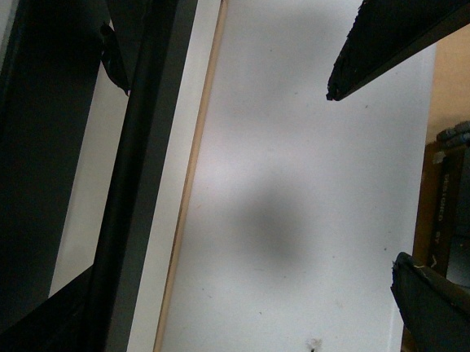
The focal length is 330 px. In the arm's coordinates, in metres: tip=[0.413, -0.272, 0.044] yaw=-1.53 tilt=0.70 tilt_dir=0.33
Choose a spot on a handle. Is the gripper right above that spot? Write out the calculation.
Handle: at (142, 177)
Spot straight below the gripper: (279, 237)
Error right in the image ≈ -0.019 m
Error up in the image ≈ 0.017 m
Image right, in the arm's axes = (cos(yaw), sin(yaw)) = (cos(-1.53), sin(-1.53)) = (0.041, -0.999)
Image up, in the arm's axes = (-sin(yaw), cos(yaw)) = (0.999, 0.041)
Move = error right · image right + error up · image up = -0.019 · (0.041, -0.999) + 0.017 · (0.999, 0.041) = (0.016, 0.020) m
Goal = tip + move = (0.413, -0.272) + (0.016, 0.020) = (0.429, -0.252) m
Length of the move = √(0.016² + 0.020²) = 0.026 m
Lined up (within 0.02 m)? 0.026 ≥ 0.02, so no
